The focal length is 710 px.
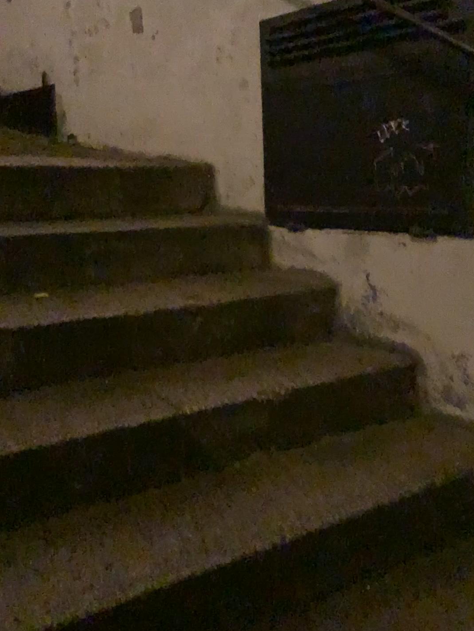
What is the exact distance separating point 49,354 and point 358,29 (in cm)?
116

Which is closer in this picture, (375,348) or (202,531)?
(202,531)

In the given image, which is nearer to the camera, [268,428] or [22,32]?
[268,428]

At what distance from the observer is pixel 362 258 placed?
1.97 metres

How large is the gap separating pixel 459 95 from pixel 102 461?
3.79ft

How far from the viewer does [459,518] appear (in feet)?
5.30

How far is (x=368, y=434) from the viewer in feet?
5.83

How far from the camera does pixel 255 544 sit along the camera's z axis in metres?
1.30

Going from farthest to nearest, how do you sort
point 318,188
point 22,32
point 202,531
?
point 22,32, point 318,188, point 202,531

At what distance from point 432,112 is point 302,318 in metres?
0.68

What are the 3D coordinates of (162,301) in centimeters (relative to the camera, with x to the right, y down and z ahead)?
(-19, -4, 184)

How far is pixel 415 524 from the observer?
154 centimetres

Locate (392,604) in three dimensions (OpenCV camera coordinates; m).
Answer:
(0.30, 0.56, 1.36)

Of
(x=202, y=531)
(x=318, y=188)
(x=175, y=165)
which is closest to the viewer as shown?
(x=202, y=531)

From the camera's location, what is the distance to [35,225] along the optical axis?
199 centimetres

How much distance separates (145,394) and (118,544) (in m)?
0.41

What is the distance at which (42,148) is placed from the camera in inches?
106

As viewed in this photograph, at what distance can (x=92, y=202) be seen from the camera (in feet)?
7.32

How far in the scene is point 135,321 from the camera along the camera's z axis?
1.77m

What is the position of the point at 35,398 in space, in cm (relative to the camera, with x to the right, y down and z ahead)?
(-44, 18, 157)

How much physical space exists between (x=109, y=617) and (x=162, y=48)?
207 cm

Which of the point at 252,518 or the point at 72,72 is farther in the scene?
the point at 72,72

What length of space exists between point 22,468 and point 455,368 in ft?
3.49
